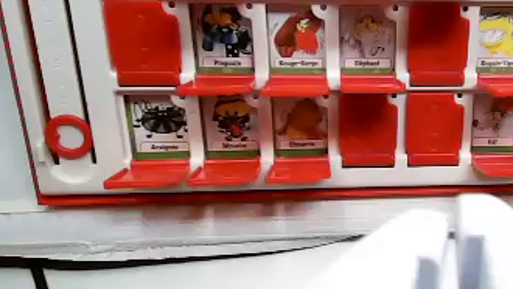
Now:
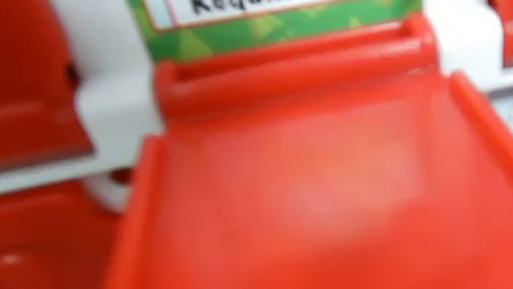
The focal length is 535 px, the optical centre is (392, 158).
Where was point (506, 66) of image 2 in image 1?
out of view
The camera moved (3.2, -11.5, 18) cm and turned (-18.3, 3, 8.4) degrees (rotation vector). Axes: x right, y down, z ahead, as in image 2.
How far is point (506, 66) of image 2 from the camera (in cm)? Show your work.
In image 1: out of view, so can't triangulate
Depth by eye ≈ 5.7 cm
